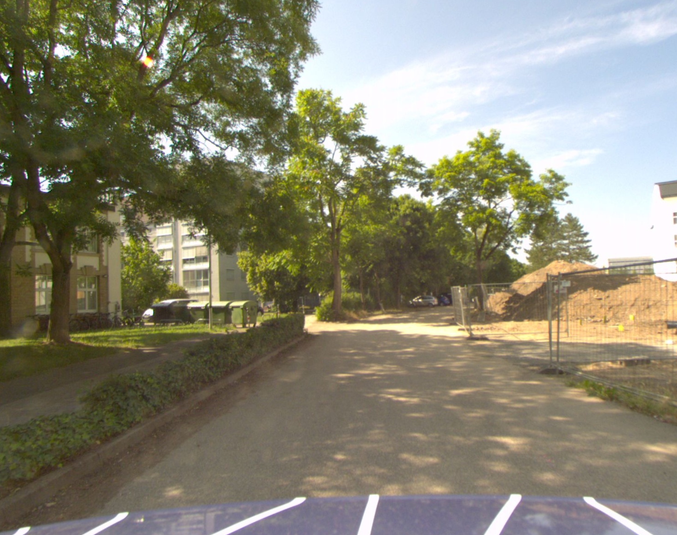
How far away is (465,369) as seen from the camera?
9707 mm

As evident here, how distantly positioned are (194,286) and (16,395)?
50709 mm

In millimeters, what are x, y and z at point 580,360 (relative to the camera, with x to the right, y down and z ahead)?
(6397, 2428, 10359)

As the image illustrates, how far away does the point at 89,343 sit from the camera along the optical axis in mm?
15801

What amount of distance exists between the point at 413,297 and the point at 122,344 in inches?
1813

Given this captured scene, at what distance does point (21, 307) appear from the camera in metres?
23.5

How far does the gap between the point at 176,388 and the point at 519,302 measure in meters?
25.9

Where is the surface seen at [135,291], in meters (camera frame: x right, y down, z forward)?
(-19.43, 2.47, 42.80)

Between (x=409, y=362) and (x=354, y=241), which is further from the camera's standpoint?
(x=354, y=241)

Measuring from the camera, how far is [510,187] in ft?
72.9

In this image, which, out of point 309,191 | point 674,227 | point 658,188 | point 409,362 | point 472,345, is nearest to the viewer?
point 409,362

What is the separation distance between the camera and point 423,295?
52184 millimetres

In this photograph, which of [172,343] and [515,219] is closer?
[172,343]

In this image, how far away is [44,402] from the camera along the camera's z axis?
23.0 feet

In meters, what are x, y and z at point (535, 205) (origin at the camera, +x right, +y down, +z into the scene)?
(10.77, -3.34, 21.97)

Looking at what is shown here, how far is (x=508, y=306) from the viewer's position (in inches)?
1104

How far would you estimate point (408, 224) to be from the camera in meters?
35.7

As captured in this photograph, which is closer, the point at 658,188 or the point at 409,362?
the point at 409,362

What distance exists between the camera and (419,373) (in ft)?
30.7

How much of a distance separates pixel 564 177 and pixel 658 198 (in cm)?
6528

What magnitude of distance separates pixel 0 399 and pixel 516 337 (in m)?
14.6

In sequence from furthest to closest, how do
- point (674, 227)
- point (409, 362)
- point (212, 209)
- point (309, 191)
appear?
point (674, 227) → point (309, 191) → point (409, 362) → point (212, 209)

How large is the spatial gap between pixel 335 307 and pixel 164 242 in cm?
4093
